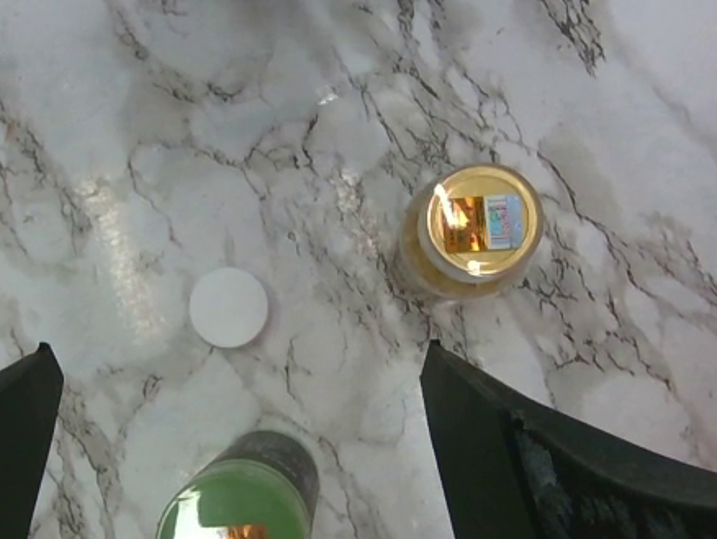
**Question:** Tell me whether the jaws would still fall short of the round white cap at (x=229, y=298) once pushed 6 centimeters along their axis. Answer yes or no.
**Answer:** yes

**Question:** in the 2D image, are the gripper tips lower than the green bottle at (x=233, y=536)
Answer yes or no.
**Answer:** no

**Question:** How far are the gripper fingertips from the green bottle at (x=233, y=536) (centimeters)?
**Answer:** 8.3 centimeters

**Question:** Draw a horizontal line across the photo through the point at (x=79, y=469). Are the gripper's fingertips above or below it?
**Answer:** above

